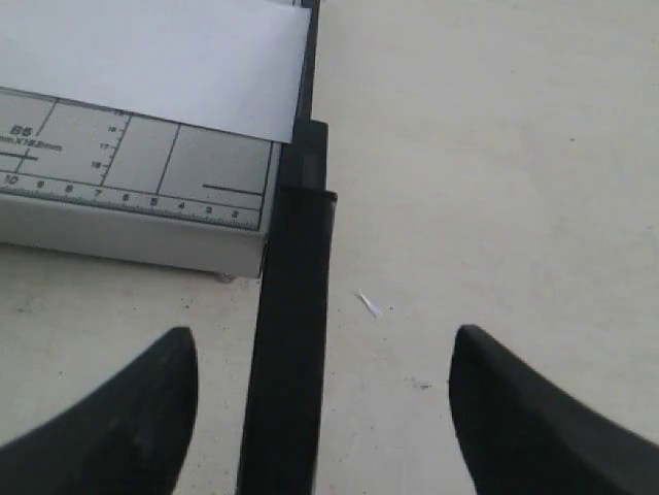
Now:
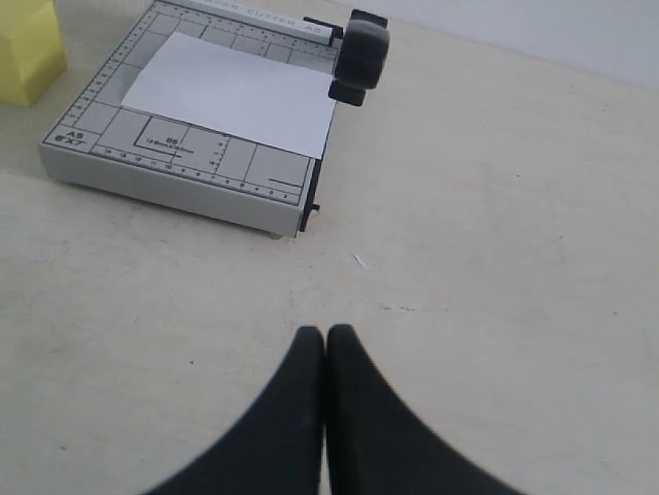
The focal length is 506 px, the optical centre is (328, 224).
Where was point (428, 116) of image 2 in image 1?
[434, 62]
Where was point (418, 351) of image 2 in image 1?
hidden
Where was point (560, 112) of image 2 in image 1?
[601, 48]
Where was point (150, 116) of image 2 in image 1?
out of view
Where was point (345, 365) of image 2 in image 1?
on the gripper
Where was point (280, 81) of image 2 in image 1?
[212, 19]
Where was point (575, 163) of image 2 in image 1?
[637, 115]
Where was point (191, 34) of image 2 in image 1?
out of view
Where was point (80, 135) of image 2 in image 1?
out of view
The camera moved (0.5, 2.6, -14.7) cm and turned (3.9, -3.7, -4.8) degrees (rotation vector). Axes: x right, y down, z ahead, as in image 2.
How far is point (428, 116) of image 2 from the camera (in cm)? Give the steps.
Same point in image 1: (434, 62)
Lens distortion: small
Corrected for the turn = (434, 62) rotated by (-3.9, 3.7, 4.8) degrees = (478, 108)
Disparity in x = 478 − 428 = 50 px
Pixels from centre = 478 − 328 = 150 px
Depth = (focal length × move right − pixels from centre × move ahead) ÷ disparity = (506 × 0.5 − 150 × (-14.7)) ÷ 50 = (253 − (-2205)) ÷ 50 = 2458 ÷ 50 = 49.2 cm
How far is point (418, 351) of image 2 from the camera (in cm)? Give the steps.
Same point in image 1: hidden, so can't triangulate
Depth by eye ≈ 33.2 cm
